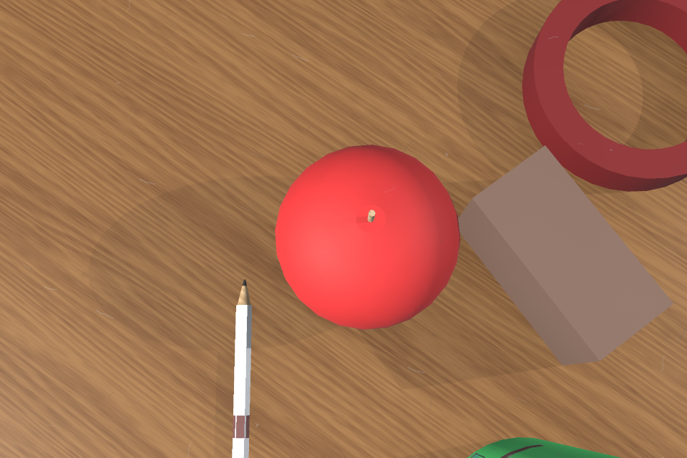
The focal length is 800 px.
1. Not the pixel distance, the real one: how far is point (x=335, y=163) from the block @ (x=560, y=261)? (in centimeters)
10.0
2. Roughly how much farther back than the block @ (x=560, y=261) is point (x=219, y=51)? (in centimeters)
7.5
3. Please report the distance between the lens and point (x=588, y=137). (in centimeters)
36.8
4. How far is point (x=335, y=163) from me, looking through this camera? (in centimeters)
32.4
5. Tell me how much more distant point (x=403, y=426) is than point (x=393, y=260). (in centimeters)
5.6
6. Point (x=337, y=383) closer than 22 centimetres to the lens? Yes or no?
no
7. What distance separates point (x=588, y=137) from point (x=393, y=260)? (in centimeters)
12.3
